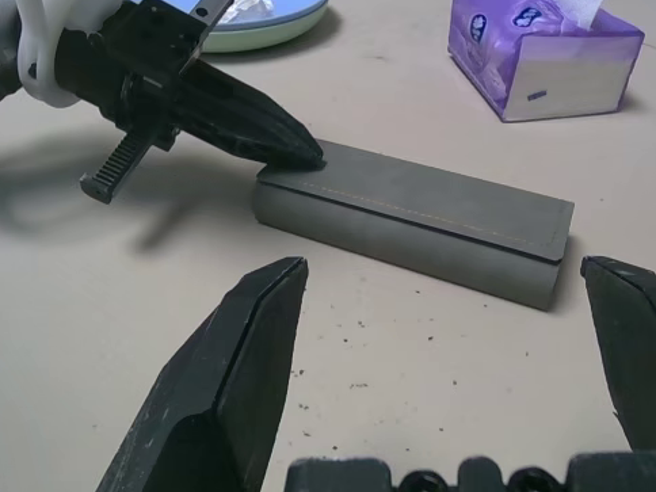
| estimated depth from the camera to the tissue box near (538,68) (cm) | 35 |
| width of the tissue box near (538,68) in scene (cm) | 8 |
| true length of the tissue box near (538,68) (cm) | 14 |
